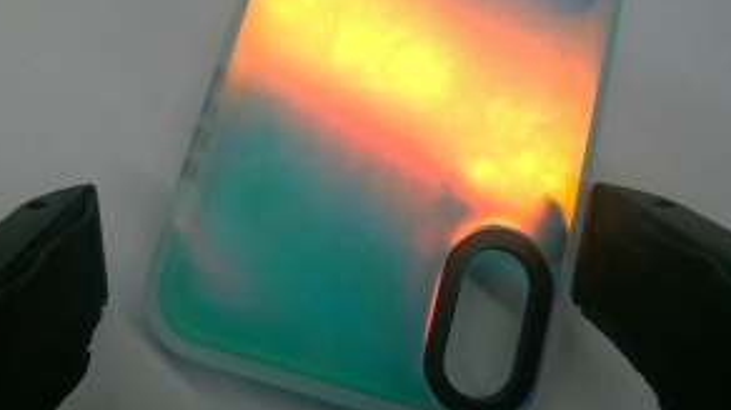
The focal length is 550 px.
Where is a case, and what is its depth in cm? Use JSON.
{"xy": [381, 178], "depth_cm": 10.9}
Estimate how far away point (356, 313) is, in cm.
10.4
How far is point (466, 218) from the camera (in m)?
0.107
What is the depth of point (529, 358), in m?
0.100
